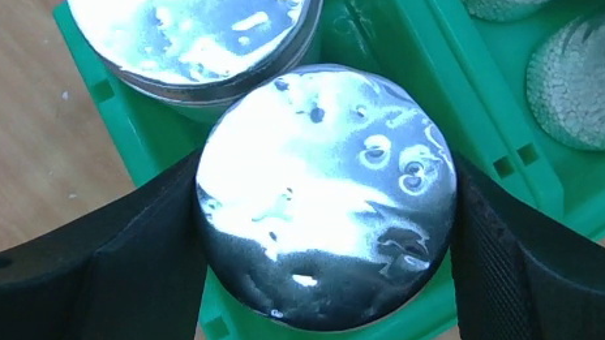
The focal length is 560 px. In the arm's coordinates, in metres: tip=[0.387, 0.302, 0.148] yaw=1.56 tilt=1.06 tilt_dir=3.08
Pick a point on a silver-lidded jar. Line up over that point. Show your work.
Silver-lidded jar: pixel (326, 167)
Going straight down, the gripper lands at: (328, 162)
Gap right in the picture ≈ -0.002 m
Gap up in the picture ≈ -0.003 m
Picture right, in the arm's axes = (cos(yaw), sin(yaw)) = (cos(1.56), sin(1.56)) = (0.011, 1.000)
Picture up, in the arm's axes = (-sin(yaw), cos(yaw)) = (-1.000, 0.011)
Move = gap right · picture right + gap up · picture up = -0.002 · (0.011, 1.000) + (-0.003) · (-1.000, 0.011) = (0.003, -0.002) m
New position = tip + move = (0.387, 0.302) + (0.003, -0.002) = (0.390, 0.300) m
Distance to move = √(0.003² + (-0.002)²) = 0.004 m
Lined up to begin with (within 0.02 m)? 0.004 < 0.02, so yes
